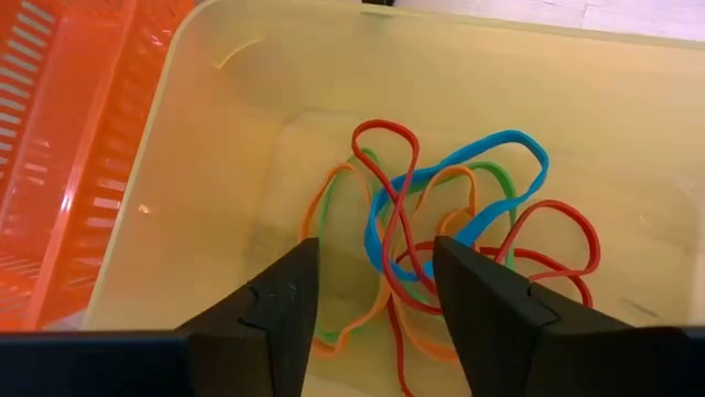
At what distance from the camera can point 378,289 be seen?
14.9cm

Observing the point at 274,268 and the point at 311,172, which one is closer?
the point at 274,268

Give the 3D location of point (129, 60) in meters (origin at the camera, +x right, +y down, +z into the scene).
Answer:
(-0.082, -0.050, 0.131)

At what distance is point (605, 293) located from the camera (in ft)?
0.43

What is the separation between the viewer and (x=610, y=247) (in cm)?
13.4

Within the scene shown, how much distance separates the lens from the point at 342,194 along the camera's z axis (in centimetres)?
15.6

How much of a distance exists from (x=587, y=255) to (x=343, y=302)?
0.318 feet

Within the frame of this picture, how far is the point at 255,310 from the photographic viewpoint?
0.06 metres

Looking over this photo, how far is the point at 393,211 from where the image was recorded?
146 millimetres

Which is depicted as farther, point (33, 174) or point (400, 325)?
point (33, 174)

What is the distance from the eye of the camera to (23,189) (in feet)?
0.61

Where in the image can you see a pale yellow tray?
(220,143)

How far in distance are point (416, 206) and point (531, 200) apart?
0.04 meters

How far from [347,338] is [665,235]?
0.13 metres

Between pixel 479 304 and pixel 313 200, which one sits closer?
pixel 479 304

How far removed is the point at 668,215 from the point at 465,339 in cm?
10.5

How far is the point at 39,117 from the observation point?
0.623 feet

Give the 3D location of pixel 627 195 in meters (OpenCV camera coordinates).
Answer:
(0.105, 0.000, 0.136)
